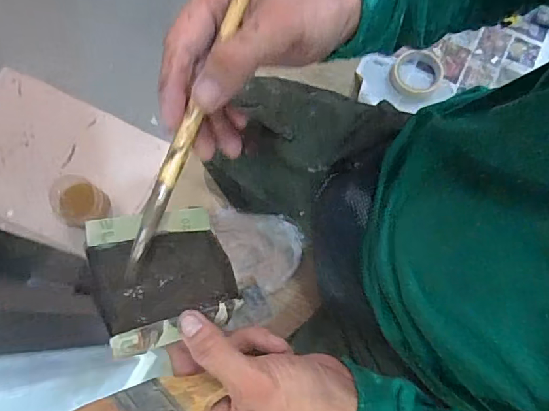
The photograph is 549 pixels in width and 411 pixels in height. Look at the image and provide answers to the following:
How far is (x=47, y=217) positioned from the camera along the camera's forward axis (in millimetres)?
848

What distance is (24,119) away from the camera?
2.894ft

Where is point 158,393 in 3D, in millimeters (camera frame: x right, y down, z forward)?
(-69, 111, 272)

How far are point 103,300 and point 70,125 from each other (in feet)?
2.274

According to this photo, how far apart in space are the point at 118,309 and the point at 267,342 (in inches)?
3.95

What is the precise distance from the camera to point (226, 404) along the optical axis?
0.287 metres

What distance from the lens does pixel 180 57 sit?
243 mm

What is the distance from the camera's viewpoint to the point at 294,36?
0.240 meters

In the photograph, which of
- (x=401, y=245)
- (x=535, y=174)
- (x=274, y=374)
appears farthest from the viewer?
(x=401, y=245)

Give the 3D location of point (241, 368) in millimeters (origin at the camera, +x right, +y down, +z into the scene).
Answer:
(-20, 96, 270)

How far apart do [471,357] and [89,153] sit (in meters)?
0.747

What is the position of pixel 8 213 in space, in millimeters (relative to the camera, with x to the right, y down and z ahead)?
(-483, 16, 834)

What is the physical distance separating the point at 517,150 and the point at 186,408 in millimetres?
336

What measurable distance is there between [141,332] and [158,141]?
65.7 cm

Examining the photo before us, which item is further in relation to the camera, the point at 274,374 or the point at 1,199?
the point at 1,199

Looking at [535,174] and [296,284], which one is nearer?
[535,174]

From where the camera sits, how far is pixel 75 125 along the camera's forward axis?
0.894 metres

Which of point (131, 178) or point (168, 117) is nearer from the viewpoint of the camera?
point (168, 117)

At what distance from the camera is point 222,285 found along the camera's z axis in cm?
32.3

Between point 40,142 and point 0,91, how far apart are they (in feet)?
0.404

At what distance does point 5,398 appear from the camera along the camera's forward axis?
360mm

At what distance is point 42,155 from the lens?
0.875m

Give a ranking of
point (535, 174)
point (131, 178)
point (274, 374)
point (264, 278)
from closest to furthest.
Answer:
point (274, 374) < point (535, 174) < point (264, 278) < point (131, 178)
